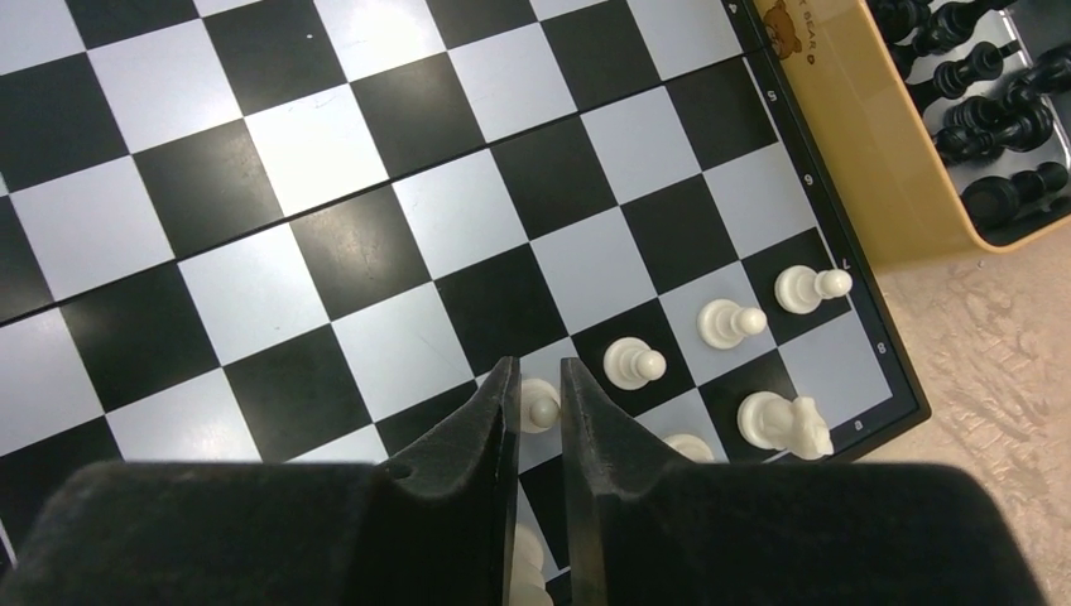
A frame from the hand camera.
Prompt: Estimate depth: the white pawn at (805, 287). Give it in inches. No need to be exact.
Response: ~7 inches

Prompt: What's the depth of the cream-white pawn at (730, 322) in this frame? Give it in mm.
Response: ~167 millimeters

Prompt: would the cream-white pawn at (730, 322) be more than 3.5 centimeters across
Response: no

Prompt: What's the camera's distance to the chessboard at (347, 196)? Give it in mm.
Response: ~161 millimeters

